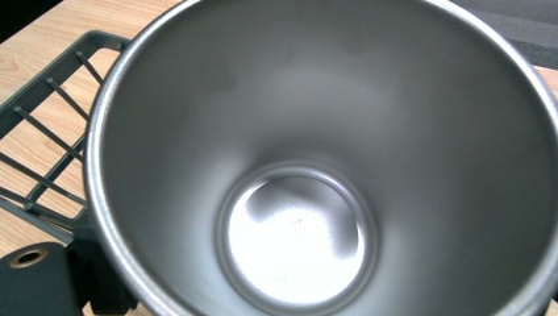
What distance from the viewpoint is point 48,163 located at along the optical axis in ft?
0.769

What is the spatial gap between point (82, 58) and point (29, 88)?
3.0cm

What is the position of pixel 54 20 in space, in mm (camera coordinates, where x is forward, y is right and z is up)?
(347, -273, 168)

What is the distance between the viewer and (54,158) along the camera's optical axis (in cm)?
23.7

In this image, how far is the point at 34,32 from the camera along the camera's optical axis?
336 mm

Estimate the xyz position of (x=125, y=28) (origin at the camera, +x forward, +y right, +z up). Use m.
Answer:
(0.327, -0.176, 0.149)

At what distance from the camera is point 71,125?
0.837 feet

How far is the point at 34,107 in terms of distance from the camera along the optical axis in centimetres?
13.6

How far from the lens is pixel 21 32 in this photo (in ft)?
1.107

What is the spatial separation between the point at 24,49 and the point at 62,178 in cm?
20.1

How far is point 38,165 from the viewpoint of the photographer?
23.5 centimetres

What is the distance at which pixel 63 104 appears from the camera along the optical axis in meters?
0.270

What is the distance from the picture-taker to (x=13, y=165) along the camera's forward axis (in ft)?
0.449

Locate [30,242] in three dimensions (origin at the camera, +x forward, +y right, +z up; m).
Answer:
(0.200, -0.175, -0.060)
